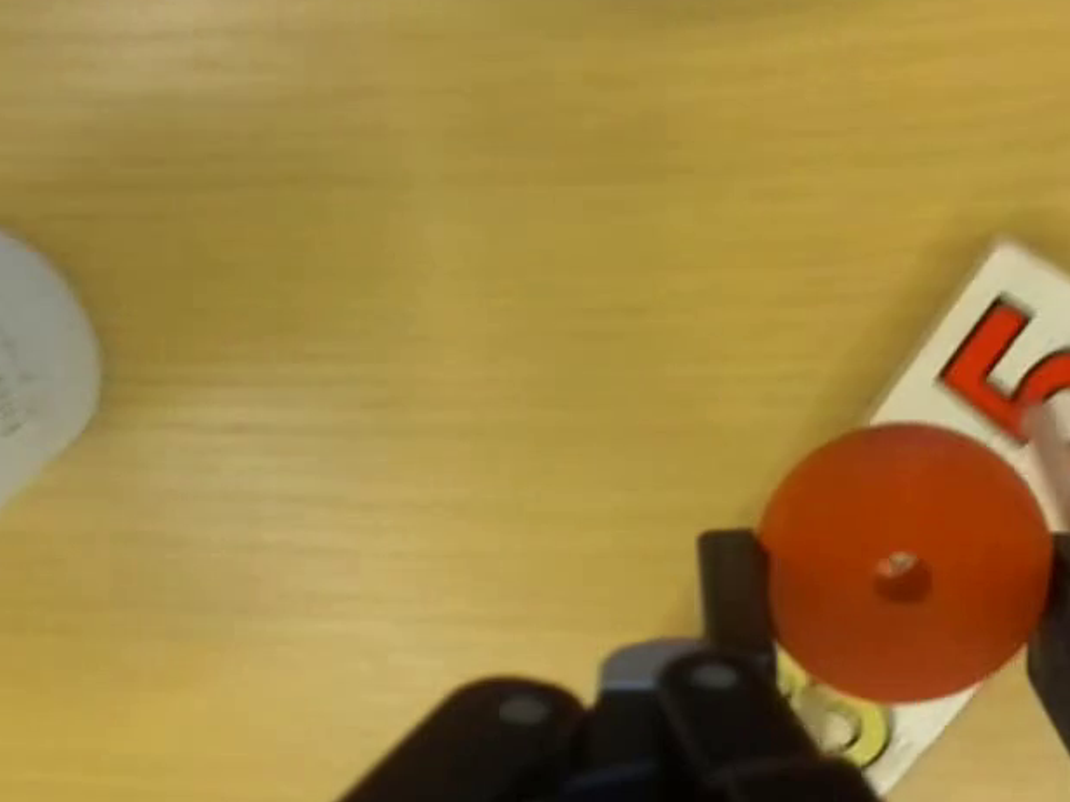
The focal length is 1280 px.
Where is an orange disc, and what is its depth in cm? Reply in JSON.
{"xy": [902, 526], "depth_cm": 16.0}
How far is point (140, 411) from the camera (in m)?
0.298
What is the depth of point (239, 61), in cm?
26.3
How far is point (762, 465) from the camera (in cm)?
27.9
